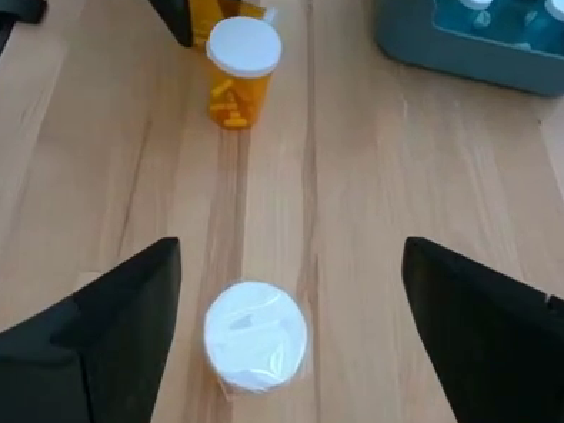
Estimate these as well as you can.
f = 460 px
Q1. Can you tell me the distance from the gripper's fingers to the close white cap at (246, 43)? Tell me briefly.
A1. 7.7 in in a straight line.

Q2. Where along the depth axis is the bottle at (563, 9), counting from the camera? Tell me briefly.
A2. Approximately 13.5 in.

Q3. Shift needed to aim at the bottle at (563, 9), excluding any forward motion? Answer in a sentence.
A3. Translate 9.0 in to the right and 2.0 in up.

